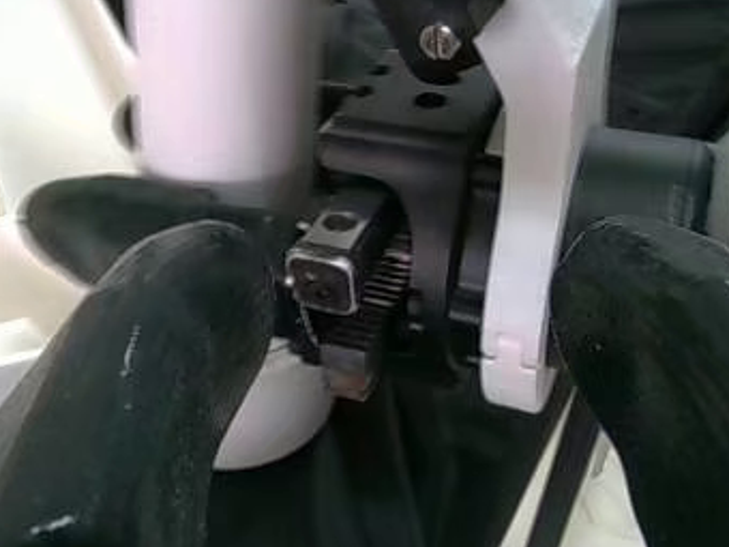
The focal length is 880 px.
Which is closer to where the photo was taken from, the surface at x=266, y=318 or the surface at x=346, y=440? Answer: The surface at x=266, y=318
Next, the distance between the surface at x=459, y=35 and the surface at x=136, y=191. (Unit: m) Answer: About 0.080 metres
Of the two, the surface at x=127, y=228 and the surface at x=410, y=526, which one is farther back? Answer: The surface at x=410, y=526
Give the depth of the surface at x=594, y=374 relative to the camera. (Unit: m) Answer: About 0.094 metres
Hey, which is nearer the camera, the surface at x=136, y=191 or the surface at x=459, y=35? Answer: The surface at x=459, y=35
Between the surface at x=346, y=440 and the surface at x=410, y=526, how far is it? (Unit: m) Answer: About 0.026 metres
need distance the surface at x=266, y=318 to the surface at x=594, y=374
(Unit: m) Answer: About 0.037 metres
